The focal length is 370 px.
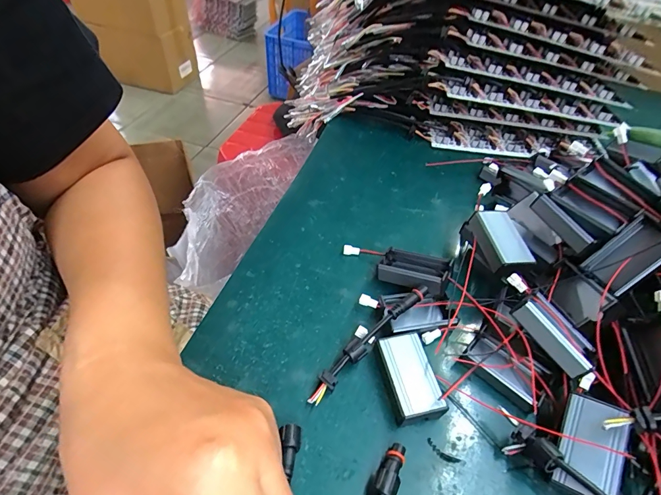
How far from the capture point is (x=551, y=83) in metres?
0.407

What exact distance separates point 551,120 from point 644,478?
0.360m

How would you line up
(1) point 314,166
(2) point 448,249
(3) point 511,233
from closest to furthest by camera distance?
(3) point 511,233 → (2) point 448,249 → (1) point 314,166

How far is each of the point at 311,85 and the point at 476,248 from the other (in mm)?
340

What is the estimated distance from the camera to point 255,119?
0.897 meters

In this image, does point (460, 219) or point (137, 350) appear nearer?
point (137, 350)

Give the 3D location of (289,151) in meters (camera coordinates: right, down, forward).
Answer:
(-0.068, -0.159, 0.619)

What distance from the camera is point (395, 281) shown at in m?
0.285

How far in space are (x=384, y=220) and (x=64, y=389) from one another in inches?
10.36

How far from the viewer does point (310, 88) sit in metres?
0.513

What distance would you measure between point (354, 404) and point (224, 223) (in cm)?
51.4

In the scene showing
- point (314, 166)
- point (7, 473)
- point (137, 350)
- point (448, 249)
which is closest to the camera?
point (137, 350)

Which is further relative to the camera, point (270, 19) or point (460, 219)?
point (270, 19)

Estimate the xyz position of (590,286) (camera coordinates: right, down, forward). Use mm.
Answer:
(184, 27, 264)

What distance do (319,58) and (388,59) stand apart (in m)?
0.091

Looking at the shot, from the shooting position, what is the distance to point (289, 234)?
0.326 meters

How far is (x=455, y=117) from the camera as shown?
0.440 metres

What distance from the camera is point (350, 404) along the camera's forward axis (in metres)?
0.233

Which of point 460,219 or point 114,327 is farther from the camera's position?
point 460,219

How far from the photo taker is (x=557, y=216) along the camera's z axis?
0.905 ft

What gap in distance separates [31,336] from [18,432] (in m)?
0.057

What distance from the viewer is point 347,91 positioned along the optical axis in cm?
46.5

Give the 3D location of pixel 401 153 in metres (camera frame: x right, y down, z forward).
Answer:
(0.083, -0.109, 0.432)
